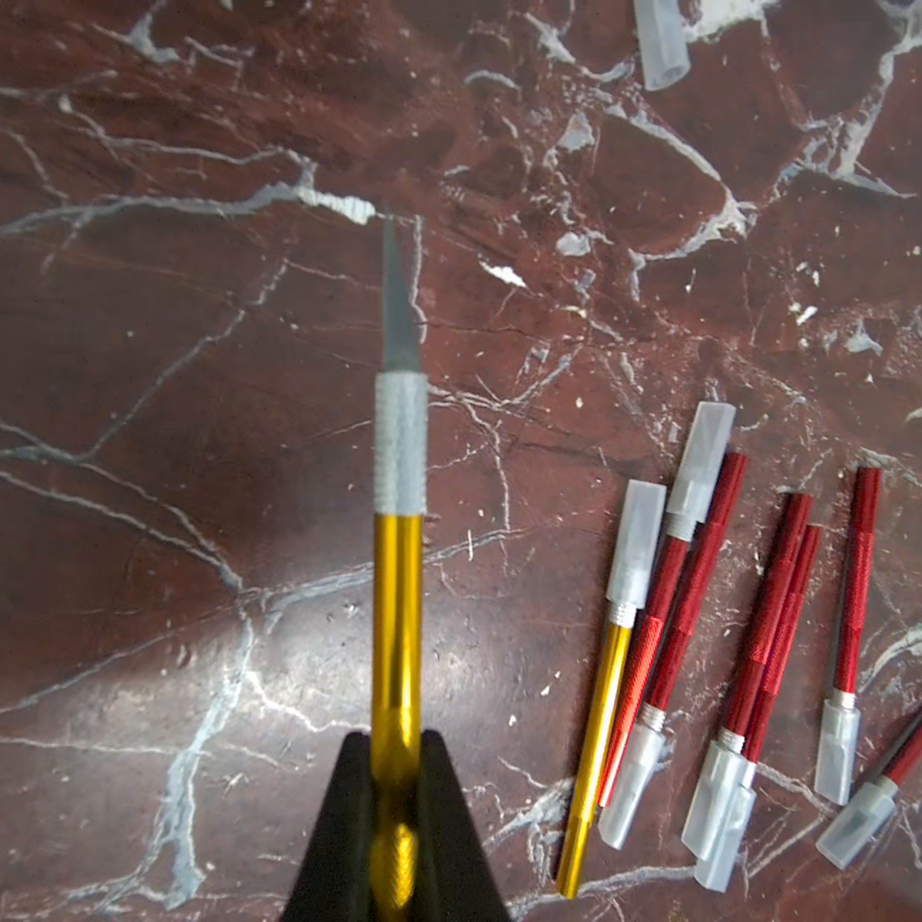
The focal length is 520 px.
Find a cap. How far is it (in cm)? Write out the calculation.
Pixel: (862, 817)
Edges: (827, 858), (891, 781)
Size in the image = √((891 - 827)² + (858 - 781)²) = 100 px
Real size ≈ 4.8 cm
Depth = focal length · real size / size in the image = 520 · 4.8 / 100 = 25.0 cm
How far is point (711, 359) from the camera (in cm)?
19.3
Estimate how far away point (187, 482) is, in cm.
13.2
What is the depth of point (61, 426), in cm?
12.1
